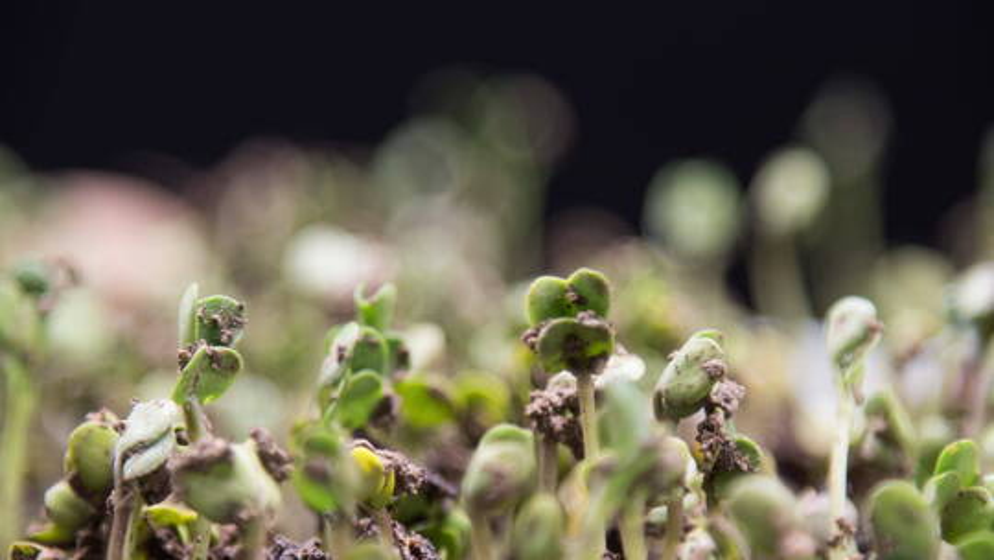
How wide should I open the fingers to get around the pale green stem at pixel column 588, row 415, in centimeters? 0.2 centimeters
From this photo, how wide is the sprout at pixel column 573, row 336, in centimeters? 1.0 centimeters
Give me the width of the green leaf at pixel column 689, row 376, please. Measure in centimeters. 0.6 centimeters
